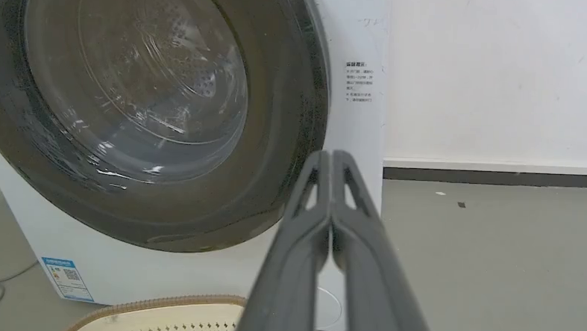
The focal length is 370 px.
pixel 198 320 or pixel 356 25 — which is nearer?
pixel 356 25

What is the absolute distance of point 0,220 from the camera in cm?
106.3

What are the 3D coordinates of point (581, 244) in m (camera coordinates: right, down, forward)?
(0.634, 0.177, 0.758)

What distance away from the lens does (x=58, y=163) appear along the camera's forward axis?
536mm

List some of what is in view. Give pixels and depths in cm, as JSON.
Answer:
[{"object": "door", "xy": [289, 69], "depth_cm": 36.8}]

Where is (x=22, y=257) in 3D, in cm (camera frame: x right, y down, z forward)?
(-64.5, 21.8, 92.0)

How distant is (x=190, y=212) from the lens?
0.519 meters

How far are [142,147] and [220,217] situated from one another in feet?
0.555

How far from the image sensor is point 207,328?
1.920 ft

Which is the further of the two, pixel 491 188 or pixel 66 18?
pixel 491 188

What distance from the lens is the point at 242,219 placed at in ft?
1.622

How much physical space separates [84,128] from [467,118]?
0.818 meters

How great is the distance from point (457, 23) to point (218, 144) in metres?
0.611

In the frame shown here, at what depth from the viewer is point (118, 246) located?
0.627 metres

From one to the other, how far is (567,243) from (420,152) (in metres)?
0.394

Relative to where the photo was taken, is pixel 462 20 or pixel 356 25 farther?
pixel 462 20

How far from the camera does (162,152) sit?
0.558m

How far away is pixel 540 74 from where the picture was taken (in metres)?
0.795
